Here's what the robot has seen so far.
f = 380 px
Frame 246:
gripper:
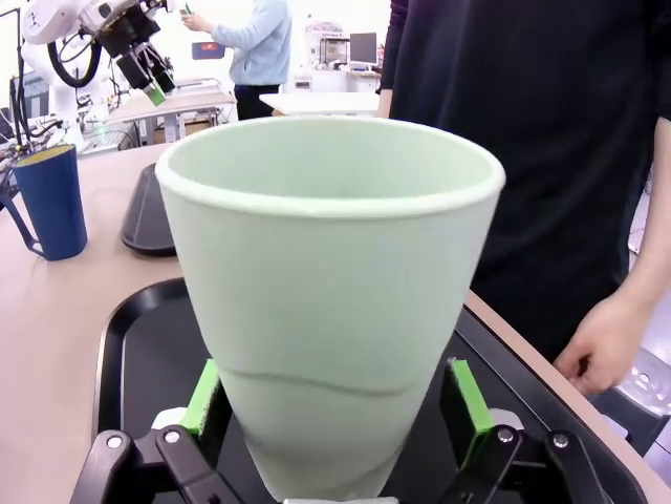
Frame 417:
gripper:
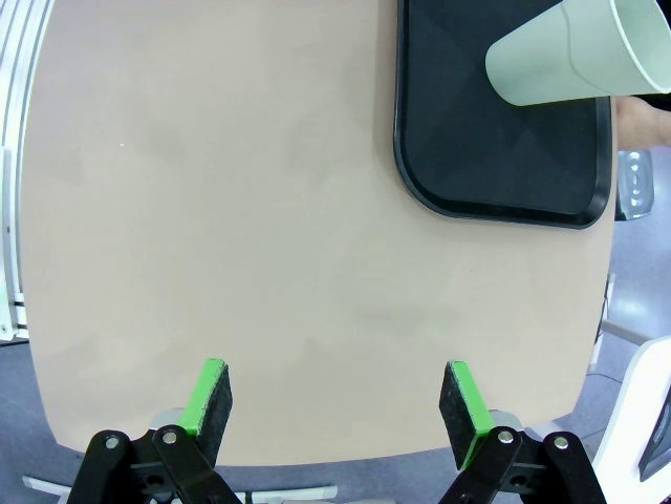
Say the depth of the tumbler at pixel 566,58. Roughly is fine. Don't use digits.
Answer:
Twenty centimetres.
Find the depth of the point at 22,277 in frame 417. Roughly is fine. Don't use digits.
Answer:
Twenty-five centimetres.
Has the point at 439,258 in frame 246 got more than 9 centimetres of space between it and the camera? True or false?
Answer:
False.
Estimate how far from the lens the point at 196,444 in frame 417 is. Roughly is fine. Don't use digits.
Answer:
Nine centimetres.
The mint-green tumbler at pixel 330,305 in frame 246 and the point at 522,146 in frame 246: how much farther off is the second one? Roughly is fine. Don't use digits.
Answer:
Twenty-five centimetres.
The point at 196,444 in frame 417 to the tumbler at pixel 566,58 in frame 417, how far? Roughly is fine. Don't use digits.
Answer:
Thirty centimetres.
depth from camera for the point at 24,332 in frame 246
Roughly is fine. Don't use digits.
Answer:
Twenty-five centimetres.
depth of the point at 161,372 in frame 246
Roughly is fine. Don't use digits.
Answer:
Twenty-three centimetres.
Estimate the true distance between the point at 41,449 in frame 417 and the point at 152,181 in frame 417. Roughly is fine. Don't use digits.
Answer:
One hundred fifty-eight centimetres.
